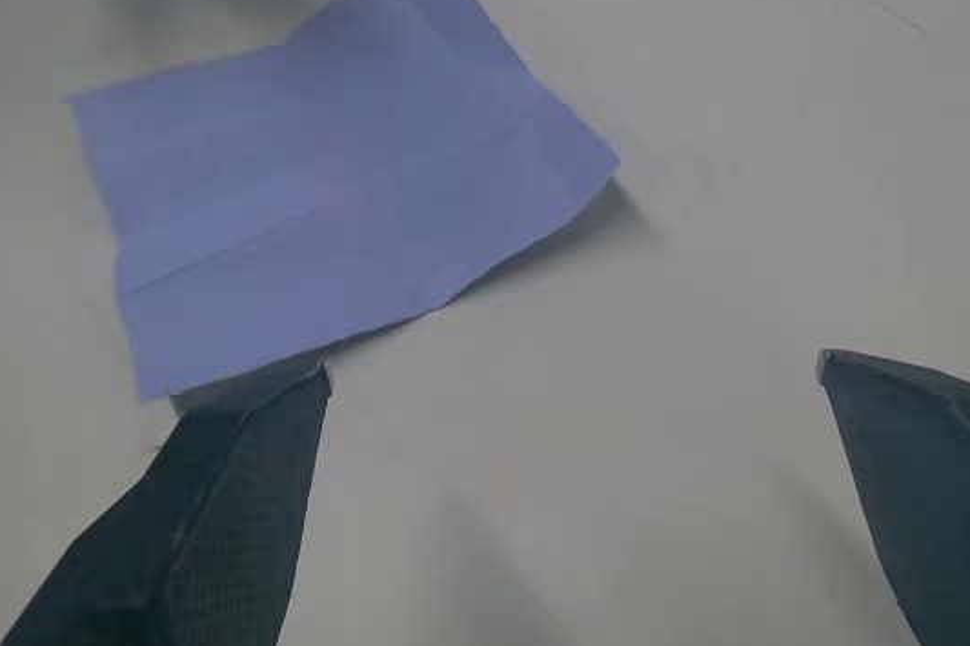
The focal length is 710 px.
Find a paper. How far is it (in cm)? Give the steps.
Pixel: (310, 190)
Endpoints: (117, 270), (525, 69)
Apparent size = √((525 - 117)² + (270 - 69)²) = 455 px
Actual size ≈ 13.5 cm
Depth = focal length · actual size / apparent size = 710 · 13.5 / 455 = 21.1 cm
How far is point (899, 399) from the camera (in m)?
0.083
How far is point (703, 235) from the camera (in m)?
0.195
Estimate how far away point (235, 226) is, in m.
0.196
